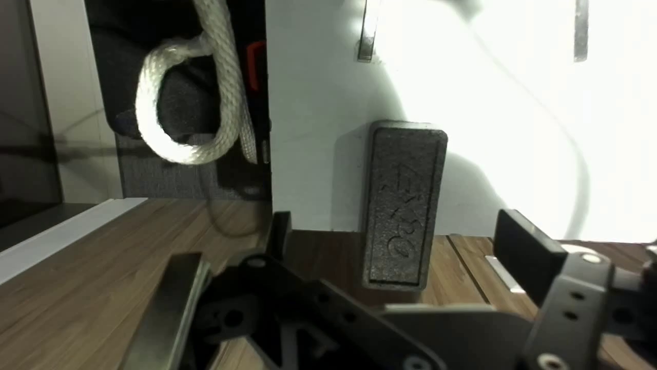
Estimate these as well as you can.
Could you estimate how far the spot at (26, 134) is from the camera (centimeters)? 123.2 centimeters
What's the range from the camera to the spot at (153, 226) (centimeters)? 104.9 centimeters
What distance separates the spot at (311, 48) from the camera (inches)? 10.6 inches
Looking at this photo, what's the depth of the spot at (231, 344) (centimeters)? 57.0 centimeters
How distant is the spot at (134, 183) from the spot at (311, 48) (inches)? 48.8 inches
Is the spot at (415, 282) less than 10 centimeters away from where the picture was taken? No
